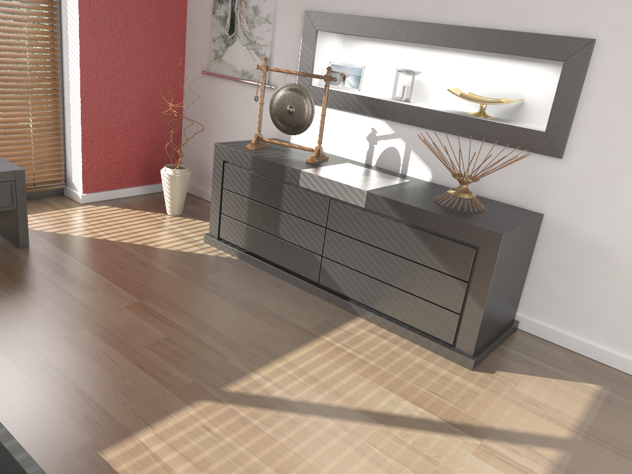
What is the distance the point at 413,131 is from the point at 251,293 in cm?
120

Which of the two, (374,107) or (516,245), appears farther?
(374,107)

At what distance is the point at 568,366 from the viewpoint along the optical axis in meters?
2.44

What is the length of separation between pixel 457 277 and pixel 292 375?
794 mm

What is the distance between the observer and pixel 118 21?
3485 millimetres

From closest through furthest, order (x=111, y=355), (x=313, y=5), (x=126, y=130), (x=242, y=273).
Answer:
(x=111, y=355)
(x=242, y=273)
(x=313, y=5)
(x=126, y=130)

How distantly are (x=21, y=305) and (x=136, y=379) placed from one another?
757 millimetres

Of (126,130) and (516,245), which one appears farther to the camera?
(126,130)

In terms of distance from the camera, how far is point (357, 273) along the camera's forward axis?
2.62 meters

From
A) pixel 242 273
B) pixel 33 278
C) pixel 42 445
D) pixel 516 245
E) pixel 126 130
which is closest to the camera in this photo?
pixel 42 445

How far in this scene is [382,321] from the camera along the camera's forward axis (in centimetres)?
256

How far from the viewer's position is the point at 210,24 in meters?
3.72

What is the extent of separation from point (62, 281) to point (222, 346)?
0.92 meters

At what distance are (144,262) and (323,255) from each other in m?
0.97

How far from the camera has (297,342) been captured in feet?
7.72

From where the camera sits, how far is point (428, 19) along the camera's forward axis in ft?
9.00

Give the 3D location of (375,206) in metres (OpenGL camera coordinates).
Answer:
(0.27, 0.14, -2.48)

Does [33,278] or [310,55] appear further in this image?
[310,55]

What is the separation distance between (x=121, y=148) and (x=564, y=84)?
2797 mm

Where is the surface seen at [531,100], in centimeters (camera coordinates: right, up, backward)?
(108, 68, -274)

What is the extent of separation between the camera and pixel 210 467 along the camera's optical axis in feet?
5.34

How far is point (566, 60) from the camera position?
7.76 ft

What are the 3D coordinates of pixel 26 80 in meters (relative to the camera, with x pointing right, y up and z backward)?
(-1.76, 0.95, -3.34)
